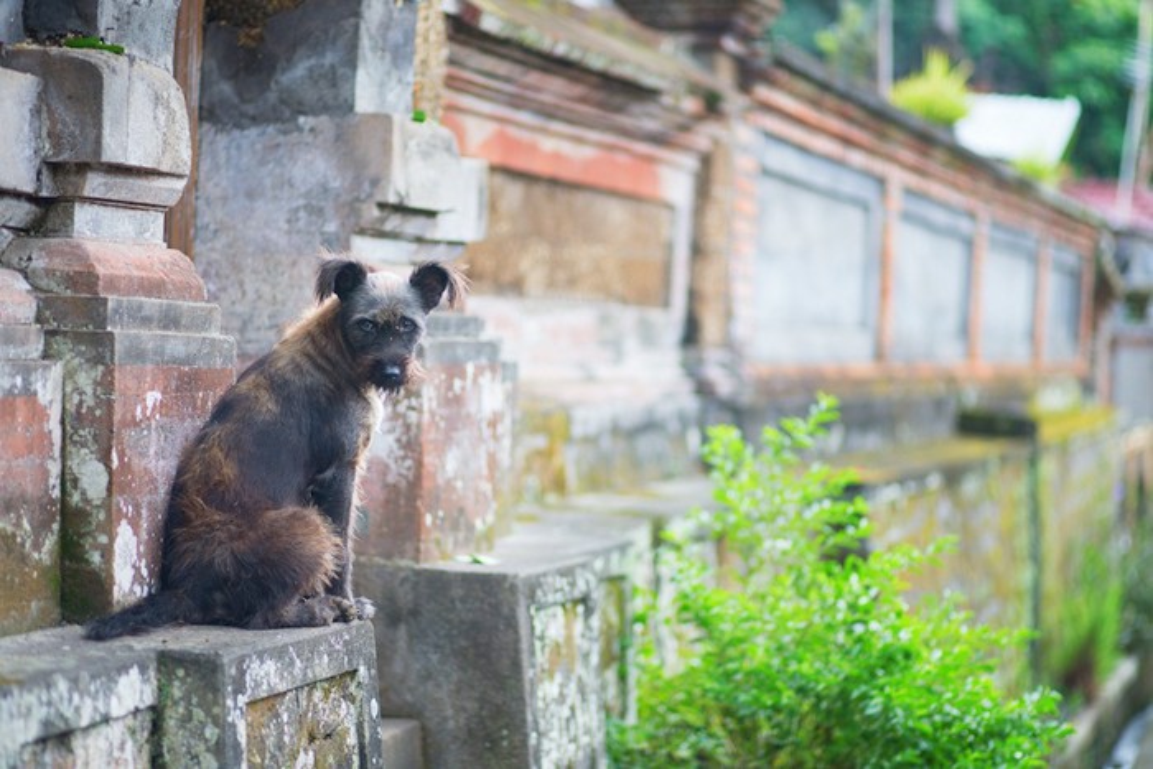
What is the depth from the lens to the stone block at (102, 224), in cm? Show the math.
Edge pixels: (44, 217), (164, 225)
Real size across the view ≈ 29.4 cm
Size in the image = √((164 − 44)² + (225 − 217)²) = 120 px
Focal length ≈ 1580 px
Depth = focal length × real size ÷ size in the image = 1580 × 29.4 ÷ 120 = 387.1 cm
